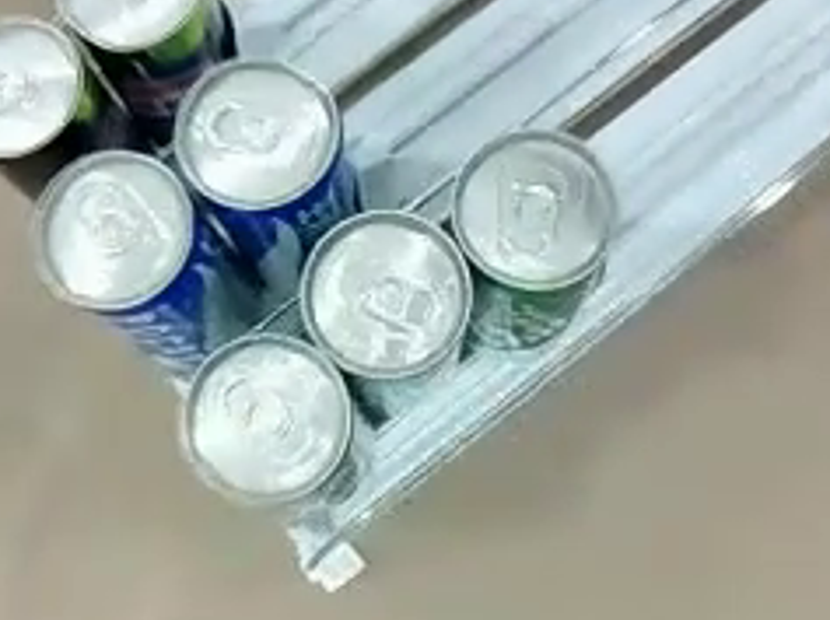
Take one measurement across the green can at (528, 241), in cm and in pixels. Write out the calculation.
Actual span: about 4.6 cm
Edges: (460, 241), (611, 241)
Span in pixels = 611 - 460 = 151 px
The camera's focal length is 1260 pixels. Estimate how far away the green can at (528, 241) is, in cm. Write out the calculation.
Depth = focal length * actual span / span in pixels = 1260 * 4.6 / 151 = 38.4 cm
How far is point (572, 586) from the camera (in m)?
0.497
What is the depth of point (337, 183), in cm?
40.9
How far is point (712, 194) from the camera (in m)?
0.506
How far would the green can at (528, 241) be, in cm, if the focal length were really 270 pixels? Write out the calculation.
Depth = focal length * actual span / span in pixels = 270 * 4.6 / 151 = 8.2 cm
